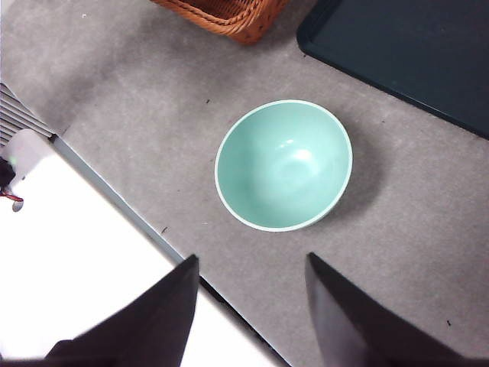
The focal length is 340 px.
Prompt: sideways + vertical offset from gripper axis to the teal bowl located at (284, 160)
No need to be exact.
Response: It's 3cm to the right and 3cm down in the gripper's frame.

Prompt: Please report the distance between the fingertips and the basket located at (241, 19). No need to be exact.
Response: 30cm, roughly.

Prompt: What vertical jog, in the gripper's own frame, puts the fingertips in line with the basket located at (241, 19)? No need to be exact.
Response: The up/down offset of the basket located at (241, 19) from the tool axis, in gripper coordinates, is 10cm up.

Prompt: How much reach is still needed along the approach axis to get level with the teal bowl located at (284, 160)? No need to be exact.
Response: 23cm forward.

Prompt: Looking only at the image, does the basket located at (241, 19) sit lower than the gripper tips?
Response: No.

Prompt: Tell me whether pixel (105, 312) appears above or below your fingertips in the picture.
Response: In the picture, pixel (105, 312) is below the fingertips.

